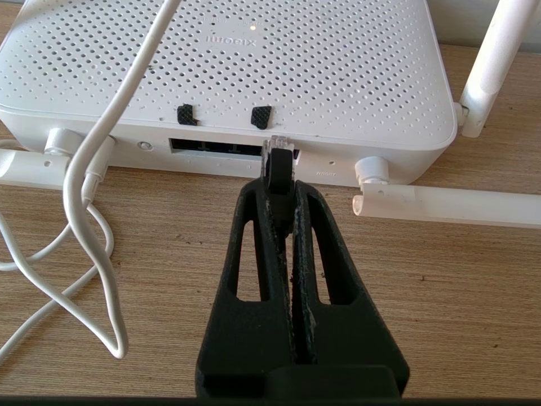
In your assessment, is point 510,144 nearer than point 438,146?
No

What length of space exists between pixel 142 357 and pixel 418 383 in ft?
0.40

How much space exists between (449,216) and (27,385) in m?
0.20

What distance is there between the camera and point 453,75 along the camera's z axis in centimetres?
25.9

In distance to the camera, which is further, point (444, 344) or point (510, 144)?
point (510, 144)

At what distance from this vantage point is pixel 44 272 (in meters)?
0.17

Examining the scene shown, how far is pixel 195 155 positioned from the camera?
0.607ft

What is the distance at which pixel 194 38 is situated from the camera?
19.5 cm

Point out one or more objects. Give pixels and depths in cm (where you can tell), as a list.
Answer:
- ethernet cable (279, 168)
- dark port strip (219, 150): 18.6 cm

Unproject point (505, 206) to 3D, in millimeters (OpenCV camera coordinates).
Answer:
(111, 2, 181)

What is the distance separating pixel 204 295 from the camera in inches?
6.75

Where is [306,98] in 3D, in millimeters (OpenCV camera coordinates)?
(17, -51, 181)

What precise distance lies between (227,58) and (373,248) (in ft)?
0.41

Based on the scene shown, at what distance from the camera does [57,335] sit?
157mm

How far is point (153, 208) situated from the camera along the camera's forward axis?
0.19 meters

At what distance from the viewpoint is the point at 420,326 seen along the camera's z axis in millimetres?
174

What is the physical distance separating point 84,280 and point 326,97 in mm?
145
